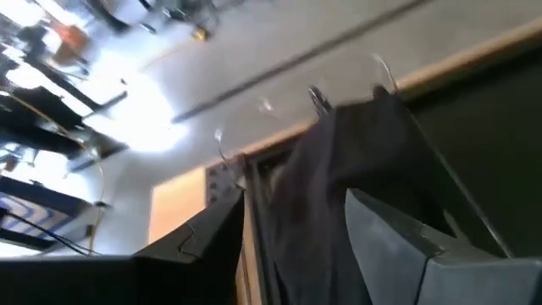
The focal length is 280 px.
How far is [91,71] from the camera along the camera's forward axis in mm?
3120

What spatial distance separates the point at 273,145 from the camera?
361mm

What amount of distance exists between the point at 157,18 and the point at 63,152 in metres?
1.752

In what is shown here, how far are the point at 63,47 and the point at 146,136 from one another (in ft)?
7.047

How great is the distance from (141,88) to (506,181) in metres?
2.634

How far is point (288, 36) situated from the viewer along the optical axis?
1909 millimetres

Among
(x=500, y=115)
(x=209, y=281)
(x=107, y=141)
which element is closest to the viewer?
(x=209, y=281)

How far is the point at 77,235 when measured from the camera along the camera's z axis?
171.4cm

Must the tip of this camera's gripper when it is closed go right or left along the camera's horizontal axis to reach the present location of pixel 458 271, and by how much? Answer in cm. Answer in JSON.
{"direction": "right", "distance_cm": 2.5}

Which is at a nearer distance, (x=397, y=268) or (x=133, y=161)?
(x=397, y=268)

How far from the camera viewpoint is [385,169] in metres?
0.223

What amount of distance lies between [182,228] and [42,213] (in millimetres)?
2256

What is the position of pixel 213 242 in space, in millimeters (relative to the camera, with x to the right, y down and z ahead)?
(-14, 20, 64)

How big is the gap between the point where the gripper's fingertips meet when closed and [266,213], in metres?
0.202

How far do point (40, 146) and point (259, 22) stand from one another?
73.49 inches

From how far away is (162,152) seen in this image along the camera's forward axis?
179.6 centimetres

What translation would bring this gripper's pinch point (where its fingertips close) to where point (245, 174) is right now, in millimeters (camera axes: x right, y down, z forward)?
(-46, 6, 238)

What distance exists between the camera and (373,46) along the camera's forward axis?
1529 millimetres

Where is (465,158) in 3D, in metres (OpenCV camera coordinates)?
(0.189, 0.002, 0.268)

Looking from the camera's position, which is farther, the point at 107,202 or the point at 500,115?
the point at 107,202

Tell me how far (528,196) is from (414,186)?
10.1cm

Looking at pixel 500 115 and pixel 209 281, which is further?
pixel 500 115

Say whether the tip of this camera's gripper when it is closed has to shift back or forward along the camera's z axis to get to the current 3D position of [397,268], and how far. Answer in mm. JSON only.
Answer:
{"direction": "back", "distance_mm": 39}

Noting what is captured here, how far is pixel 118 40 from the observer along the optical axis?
330.4cm

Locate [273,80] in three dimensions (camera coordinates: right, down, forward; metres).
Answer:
(0.005, -0.473, 1.723)

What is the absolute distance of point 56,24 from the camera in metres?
3.076

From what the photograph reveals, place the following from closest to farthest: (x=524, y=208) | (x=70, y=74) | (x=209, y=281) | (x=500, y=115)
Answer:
(x=209, y=281) < (x=524, y=208) < (x=500, y=115) < (x=70, y=74)
